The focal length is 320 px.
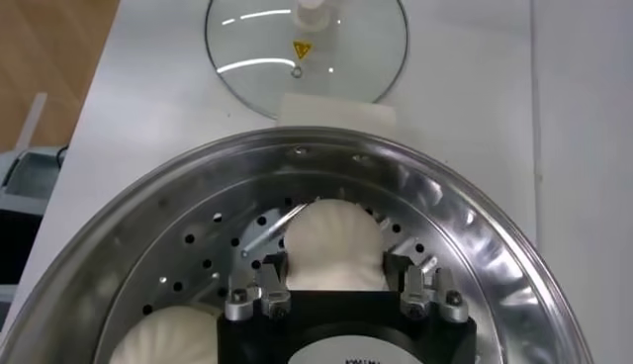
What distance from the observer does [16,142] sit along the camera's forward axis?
3.741 feet

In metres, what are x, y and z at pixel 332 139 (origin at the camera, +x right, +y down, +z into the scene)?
(0.007, -0.025, 0.190)

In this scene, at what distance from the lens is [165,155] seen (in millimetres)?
406

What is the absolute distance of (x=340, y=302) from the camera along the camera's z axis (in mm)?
154

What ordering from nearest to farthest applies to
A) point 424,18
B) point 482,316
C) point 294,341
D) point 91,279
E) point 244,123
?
point 294,341 → point 91,279 → point 482,316 → point 244,123 → point 424,18

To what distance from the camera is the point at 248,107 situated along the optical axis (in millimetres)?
428

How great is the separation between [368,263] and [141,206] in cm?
14.8

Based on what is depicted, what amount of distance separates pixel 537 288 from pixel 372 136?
0.411 feet

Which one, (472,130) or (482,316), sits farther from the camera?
(472,130)

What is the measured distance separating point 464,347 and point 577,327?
0.088 metres

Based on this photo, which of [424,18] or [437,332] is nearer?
[437,332]

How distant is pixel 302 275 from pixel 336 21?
0.385m

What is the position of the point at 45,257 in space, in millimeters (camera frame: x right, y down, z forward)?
(-316, 85, 368)

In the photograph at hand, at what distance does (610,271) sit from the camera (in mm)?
398

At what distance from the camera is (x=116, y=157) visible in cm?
40.1

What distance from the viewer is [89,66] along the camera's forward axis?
1.230 metres

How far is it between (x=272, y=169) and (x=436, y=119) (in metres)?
0.288

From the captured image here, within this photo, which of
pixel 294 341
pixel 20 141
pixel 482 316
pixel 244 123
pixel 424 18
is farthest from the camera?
pixel 20 141

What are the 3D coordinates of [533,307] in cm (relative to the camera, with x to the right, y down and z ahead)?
(12.3, 7.2, 18.6)

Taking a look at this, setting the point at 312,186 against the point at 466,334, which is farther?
the point at 312,186

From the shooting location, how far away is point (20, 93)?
118.3cm

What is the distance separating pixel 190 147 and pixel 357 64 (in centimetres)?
25.1

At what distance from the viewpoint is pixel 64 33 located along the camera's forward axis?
125.2 centimetres
